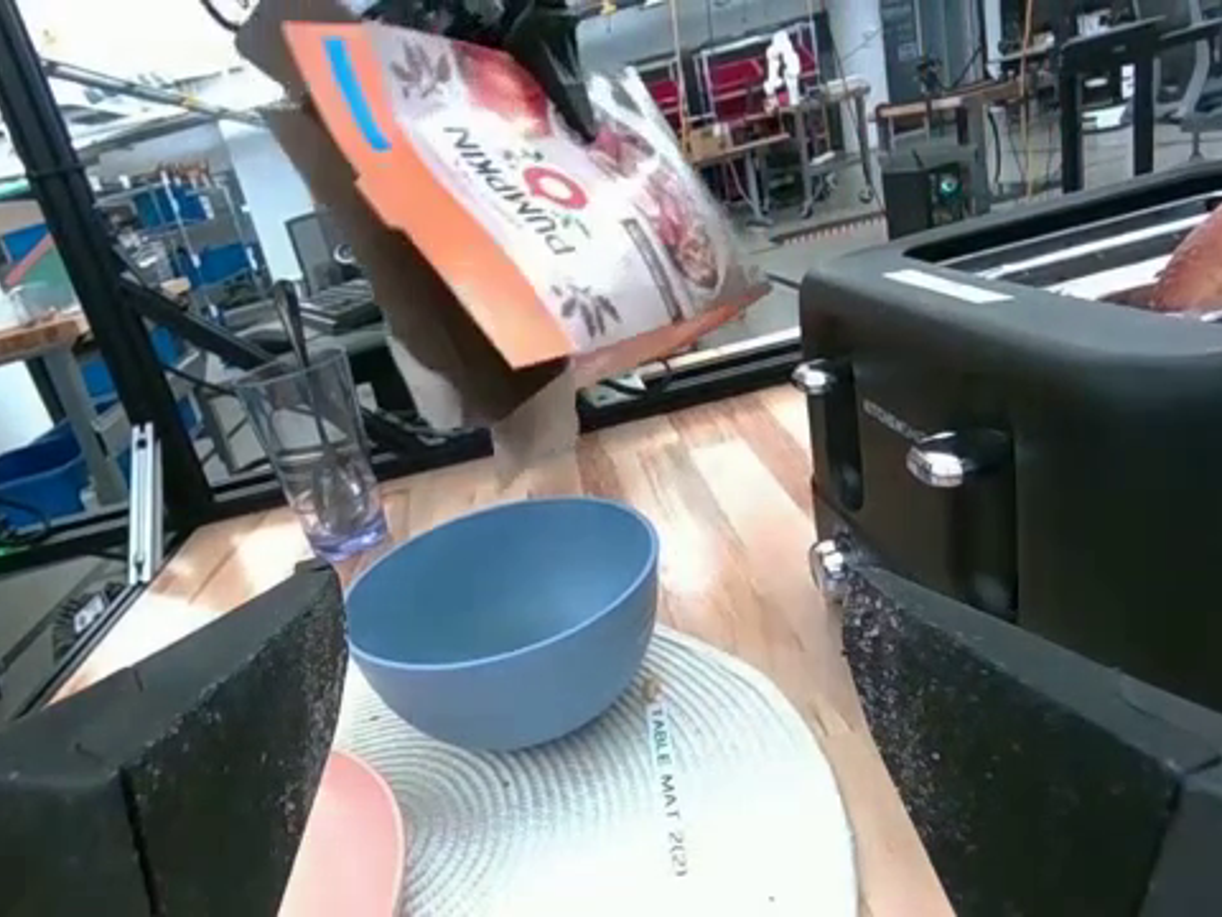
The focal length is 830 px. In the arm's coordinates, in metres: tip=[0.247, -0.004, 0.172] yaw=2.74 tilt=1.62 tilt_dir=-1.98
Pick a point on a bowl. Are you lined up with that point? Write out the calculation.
Bowl: pixel (500, 612)
Going straight down, the gripper lands: below the picture
Gap right in the picture ~ -0.060 m
Gap up in the picture ~ 0.296 m
Picture right, in the arm's axes = (cos(yaw), sin(yaw)) = (cos(2.74), sin(2.74)) = (-0.920, 0.391)
Picture up, in the arm's axes = (-sin(yaw), cos(yaw)) = (-0.391, -0.920)
Move = gap right * picture right + gap up * picture up = -0.060 * (-0.920, 0.391) + 0.296 * (-0.391, -0.920) = (-0.061, -0.296) m
New position = tip + move = (0.247, -0.004) + (-0.061, -0.296) = (0.186, -0.300) m
Length of the move = sqrt((-0.061)**2 + (-0.296)**2) = 0.302 m
Lined up (within 0.02 m)? 0.302 >= 0.02, so no
